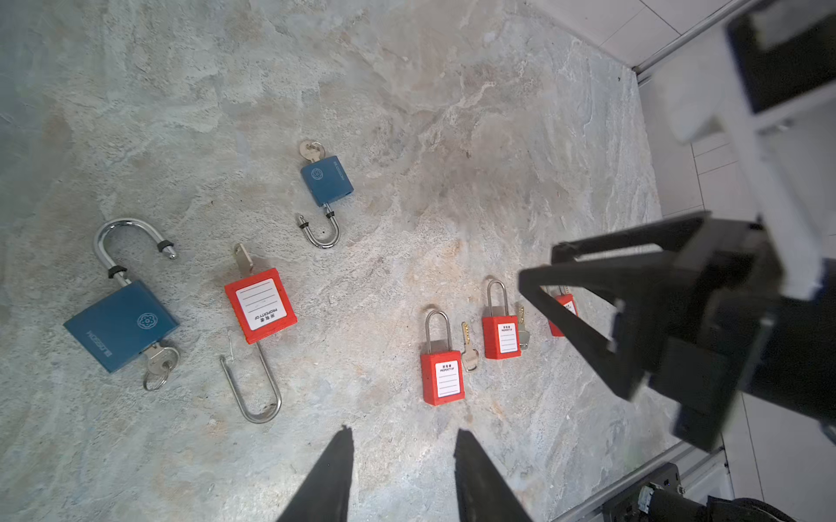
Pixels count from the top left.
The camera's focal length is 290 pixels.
If someone said the camera shows the key @ <524, 334> on the gripper's right, would you agree or disagree?
[A] agree [B] disagree
-> [A] agree
Which edge of the image, left or right, should be trimmed inward to remove the key @ <524, 334> while keeping the small blue padlock @ <323, 175>?
[A] right [B] left
-> [A] right
Sweeping upward from the bottom border of the picture, would the small blue padlock @ <323, 175> be reached before the key @ <524, 334>?
[A] yes [B] no
-> [B] no
Taking the gripper as zero, is the small blue padlock @ <323, 175>'s sideways error toward the camera's right or left?
[A] left [B] right
-> [A] left
